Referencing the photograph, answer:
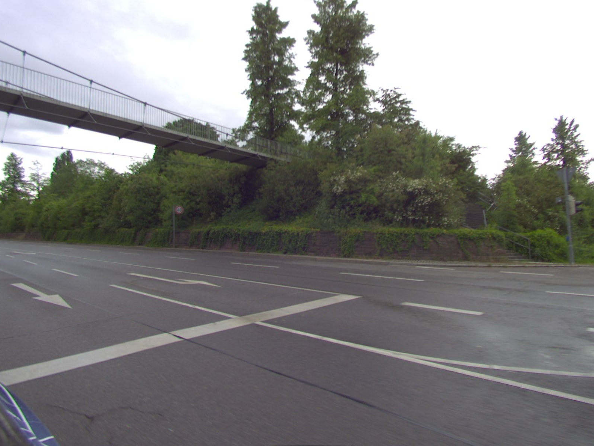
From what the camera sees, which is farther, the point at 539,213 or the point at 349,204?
the point at 539,213

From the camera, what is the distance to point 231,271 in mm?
14011

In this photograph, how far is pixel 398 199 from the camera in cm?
1663

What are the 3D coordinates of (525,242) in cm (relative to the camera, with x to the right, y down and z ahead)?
(1186, 97, 1884)

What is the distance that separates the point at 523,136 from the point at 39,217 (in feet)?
223

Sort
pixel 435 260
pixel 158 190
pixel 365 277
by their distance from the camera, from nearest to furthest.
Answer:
pixel 365 277
pixel 435 260
pixel 158 190

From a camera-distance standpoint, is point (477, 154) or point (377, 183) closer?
point (377, 183)

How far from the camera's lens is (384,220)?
17851 millimetres

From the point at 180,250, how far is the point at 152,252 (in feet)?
8.47

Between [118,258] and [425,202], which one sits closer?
[425,202]

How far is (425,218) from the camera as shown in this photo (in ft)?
56.7

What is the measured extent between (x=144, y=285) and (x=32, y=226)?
58050mm

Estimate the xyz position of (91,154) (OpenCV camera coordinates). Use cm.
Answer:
(-1171, -381, 2163)

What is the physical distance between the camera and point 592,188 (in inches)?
1261

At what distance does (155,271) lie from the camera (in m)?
14.4

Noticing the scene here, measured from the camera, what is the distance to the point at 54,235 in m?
48.1

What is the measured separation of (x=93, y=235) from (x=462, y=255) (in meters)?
36.4

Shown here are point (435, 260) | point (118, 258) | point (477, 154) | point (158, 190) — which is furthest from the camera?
point (158, 190)

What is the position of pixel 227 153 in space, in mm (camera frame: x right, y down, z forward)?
(-4479, -4372, 24044)

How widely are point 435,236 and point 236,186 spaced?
1649 centimetres

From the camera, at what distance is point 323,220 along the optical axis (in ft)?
64.9

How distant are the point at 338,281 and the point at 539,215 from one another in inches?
671

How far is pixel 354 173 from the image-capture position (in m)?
19.3
